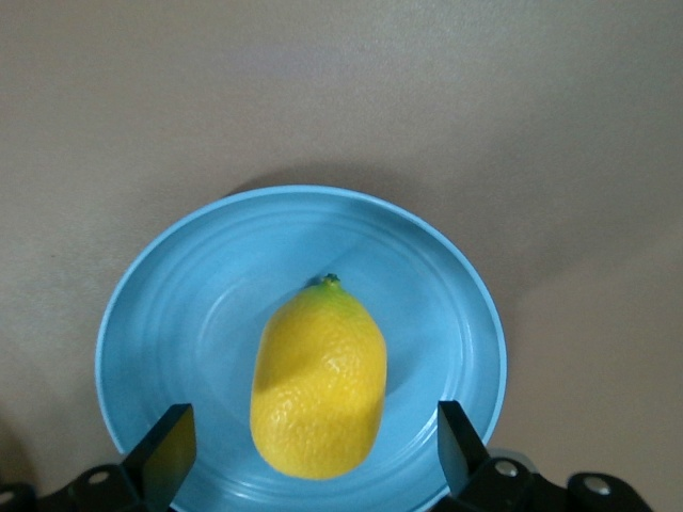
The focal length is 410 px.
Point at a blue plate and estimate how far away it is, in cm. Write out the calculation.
Pixel: (190, 306)
Opposite edges: (97, 348), (504, 348)
Size in the image = 504 − 97 = 407 px
Real size ≈ 17.6 cm
Distance from the camera = focal length × real size ÷ size in the image = 410 × 17.6 ÷ 407 = 17.7 cm
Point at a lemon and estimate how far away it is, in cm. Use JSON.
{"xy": [318, 386], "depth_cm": 14.3}
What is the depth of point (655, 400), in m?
0.22
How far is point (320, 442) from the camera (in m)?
0.14
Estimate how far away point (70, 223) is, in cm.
18.9
